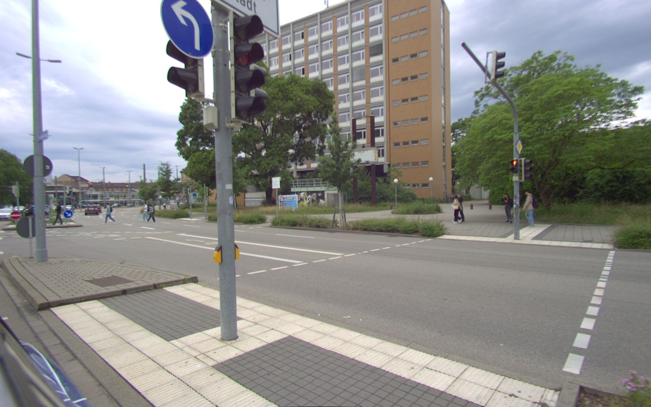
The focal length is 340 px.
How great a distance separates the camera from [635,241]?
1076 cm

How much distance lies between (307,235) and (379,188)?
26.4 m

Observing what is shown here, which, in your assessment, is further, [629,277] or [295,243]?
[295,243]

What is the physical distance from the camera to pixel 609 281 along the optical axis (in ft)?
21.3

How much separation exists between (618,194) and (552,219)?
337 inches

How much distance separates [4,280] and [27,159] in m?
3.01

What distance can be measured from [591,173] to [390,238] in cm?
1559

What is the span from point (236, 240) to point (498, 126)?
51.5 feet

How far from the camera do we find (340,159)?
19258mm

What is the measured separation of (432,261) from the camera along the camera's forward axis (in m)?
9.38

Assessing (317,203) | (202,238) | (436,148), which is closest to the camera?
(202,238)

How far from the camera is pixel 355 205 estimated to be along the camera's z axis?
3674 centimetres

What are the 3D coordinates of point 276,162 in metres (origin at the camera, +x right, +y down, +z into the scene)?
(-5.41, -4.73, 41.32)

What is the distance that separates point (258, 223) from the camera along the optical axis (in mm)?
26226

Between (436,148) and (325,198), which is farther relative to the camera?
(436,148)

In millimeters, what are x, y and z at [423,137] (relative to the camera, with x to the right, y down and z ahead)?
(17489, -10580, 57102)

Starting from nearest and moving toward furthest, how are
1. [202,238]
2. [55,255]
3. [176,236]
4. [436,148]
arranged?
1. [55,255]
2. [202,238]
3. [176,236]
4. [436,148]

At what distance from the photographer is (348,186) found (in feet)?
61.8

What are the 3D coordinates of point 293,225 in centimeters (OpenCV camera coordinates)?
(-174, 148, 2202)

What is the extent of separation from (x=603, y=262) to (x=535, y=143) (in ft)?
28.1

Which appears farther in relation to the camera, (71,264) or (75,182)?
(75,182)

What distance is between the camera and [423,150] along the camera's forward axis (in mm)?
57109

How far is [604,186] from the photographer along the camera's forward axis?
2337 cm
